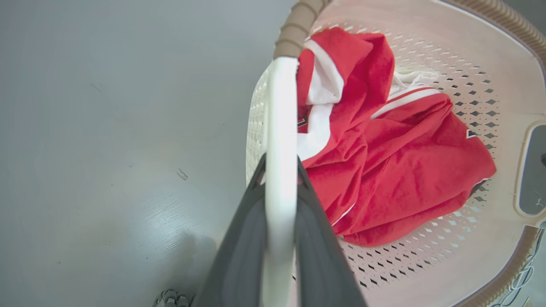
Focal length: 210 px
**Question:** When you look at this picture and think about how far things are from the camera, which would you say is nearer, the surface at (107, 181) or the surface at (413, 188)? Answer in a sentence.
**Answer:** Measured from the camera, the closer of the surface at (107, 181) and the surface at (413, 188) is the surface at (413, 188).

**Question:** what is distance of the surface at (233, 80) to the camera
I need it in inches. Answer in a sentence.
**Answer:** The surface at (233, 80) lies at roughly 12.0 inches from the camera.

**Question:** Distance of the surface at (90, 212) from the lens? I need it in inches. Answer in a sentence.
**Answer:** The camera is separated from the surface at (90, 212) by 10.5 inches.

**Question:** How far is the surface at (90, 212) located from the surface at (233, 194)? I need it in inches. Answer in a sentence.
**Answer:** The straight-line distance between the surface at (90, 212) and the surface at (233, 194) is 7.3 inches.

**Question:** How far is it from the surface at (189, 81) over to the surface at (107, 181)? I need it in inches. Answer in a sentence.
**Answer:** The direct distance between the surface at (189, 81) and the surface at (107, 181) works out to 6.7 inches.

**Question:** Tell me the distance from the viewpoint to the surface at (189, 81). I need it in inches. Answer in a sentence.
**Answer:** The depth at the surface at (189, 81) is 11.3 inches.

**Question:** Depth estimate for the surface at (233, 194), please. I need it in inches. Answer in a sentence.
**Answer:** The surface at (233, 194) sits 12.8 inches from the camera.

**Question:** is the surface at (50, 241) closer than 7 inches to the camera
(Y/N)
**Answer:** N

